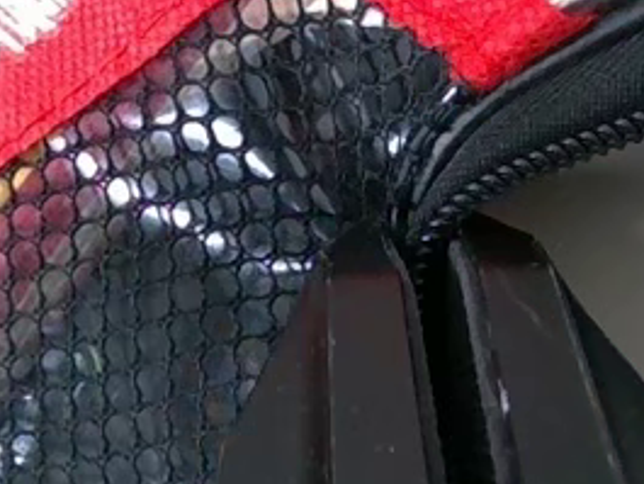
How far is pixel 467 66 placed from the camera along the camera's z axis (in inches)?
3.45

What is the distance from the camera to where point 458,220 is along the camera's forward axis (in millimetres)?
87

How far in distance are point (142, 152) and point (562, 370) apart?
0.179 feet

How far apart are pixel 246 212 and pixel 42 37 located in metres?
0.03

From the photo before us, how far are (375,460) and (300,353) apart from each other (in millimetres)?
11

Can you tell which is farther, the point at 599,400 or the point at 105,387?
the point at 105,387

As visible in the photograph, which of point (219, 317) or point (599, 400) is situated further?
point (219, 317)

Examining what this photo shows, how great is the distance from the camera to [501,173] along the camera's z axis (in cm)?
8.4

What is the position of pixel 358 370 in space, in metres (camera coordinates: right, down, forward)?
(0.003, 0.009, 0.071)

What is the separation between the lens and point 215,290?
0.10 m

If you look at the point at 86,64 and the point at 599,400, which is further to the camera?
the point at 86,64

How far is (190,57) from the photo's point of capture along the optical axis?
0.10 metres

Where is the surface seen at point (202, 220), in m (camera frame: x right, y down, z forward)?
(-0.013, -0.002, 0.103)

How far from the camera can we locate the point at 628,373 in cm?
7.0

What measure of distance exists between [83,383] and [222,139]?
0.104ft

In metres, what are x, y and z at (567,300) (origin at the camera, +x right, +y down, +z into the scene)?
(0.019, 0.004, 0.074)

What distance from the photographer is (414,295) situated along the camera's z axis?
0.254 ft

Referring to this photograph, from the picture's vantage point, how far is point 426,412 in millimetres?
68

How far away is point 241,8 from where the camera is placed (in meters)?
0.10

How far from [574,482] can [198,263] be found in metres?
0.05
